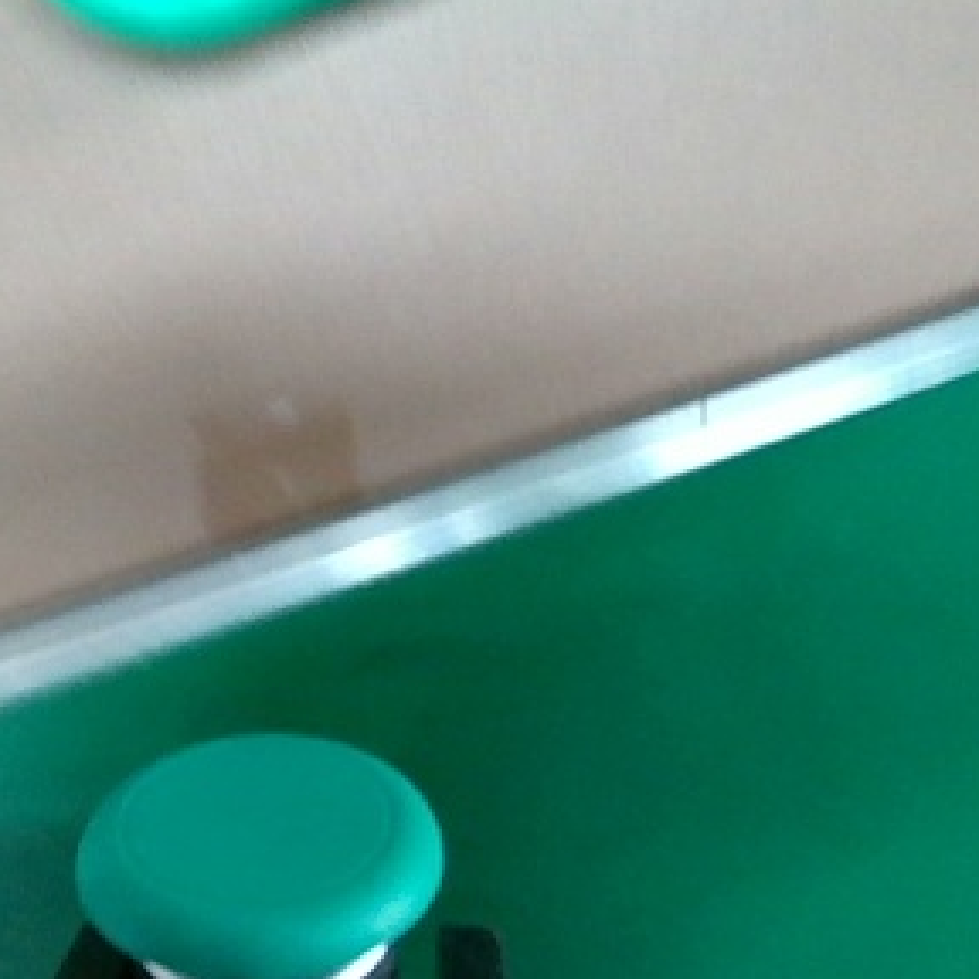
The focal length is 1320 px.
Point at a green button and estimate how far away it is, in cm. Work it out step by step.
Position in the image: (249, 865)
Edge pixels: (106, 937), (410, 785)
Size in pixels = sqrt((410 - 106)^2 + (937 - 785)^2) = 340 px
Actual size: about 3.7 cm
Depth = focal length * actual size / size in pixels = 1320 * 3.7 / 340 = 14.4 cm
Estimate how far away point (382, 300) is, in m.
0.232
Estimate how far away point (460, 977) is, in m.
0.143
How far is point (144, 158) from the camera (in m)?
0.224
